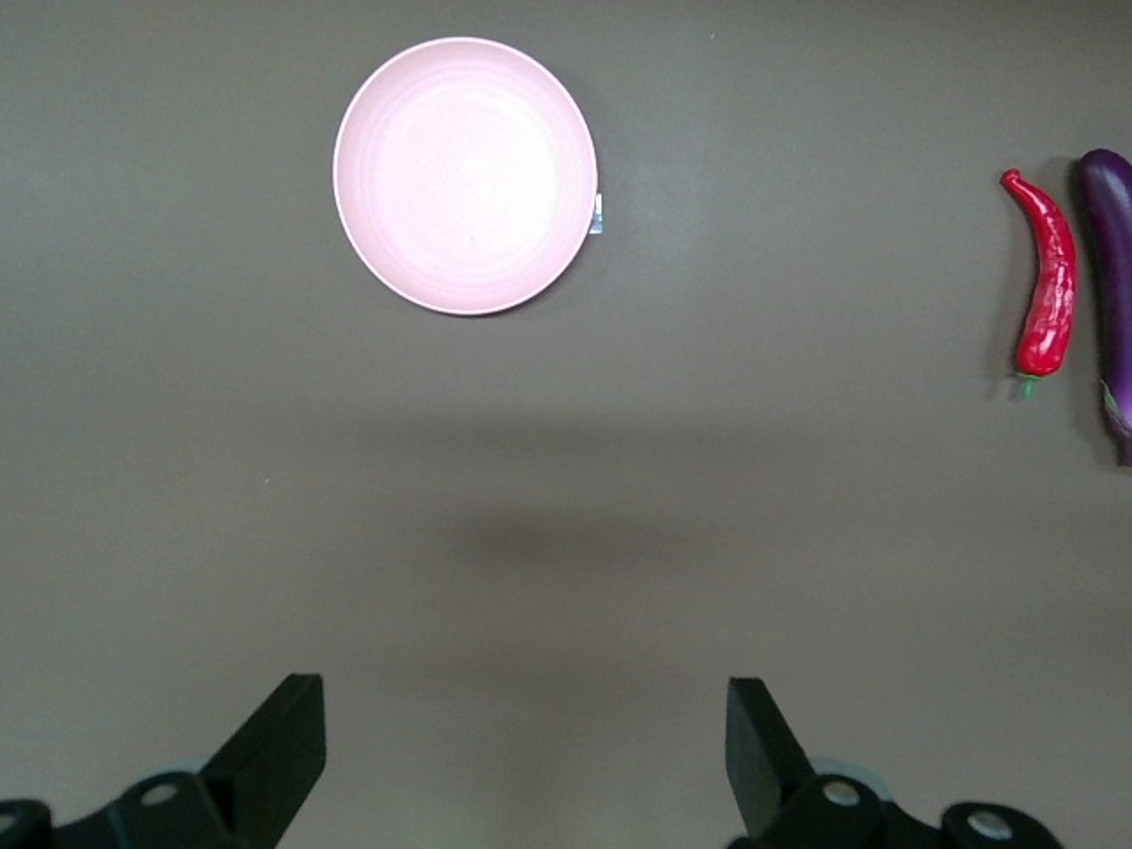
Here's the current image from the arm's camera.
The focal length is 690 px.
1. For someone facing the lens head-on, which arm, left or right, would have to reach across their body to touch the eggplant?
Right.
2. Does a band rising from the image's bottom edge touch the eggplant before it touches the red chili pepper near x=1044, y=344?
No.
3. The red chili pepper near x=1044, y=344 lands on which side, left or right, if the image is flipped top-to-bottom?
Right.
